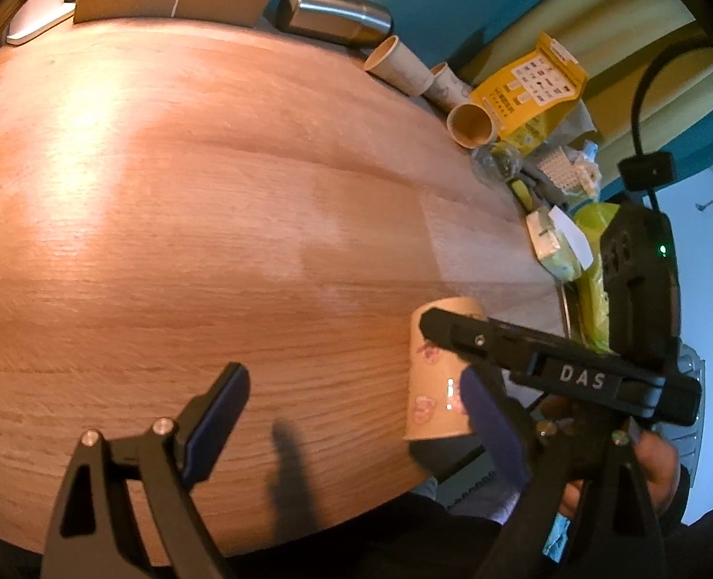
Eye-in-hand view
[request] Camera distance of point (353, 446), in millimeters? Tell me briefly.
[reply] 152 mm, roughly.
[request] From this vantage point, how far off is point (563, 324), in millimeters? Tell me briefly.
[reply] 395 mm.
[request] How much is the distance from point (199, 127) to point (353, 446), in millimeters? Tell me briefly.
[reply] My estimate is 230 mm.
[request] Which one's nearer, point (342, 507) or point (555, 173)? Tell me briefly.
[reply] point (342, 507)
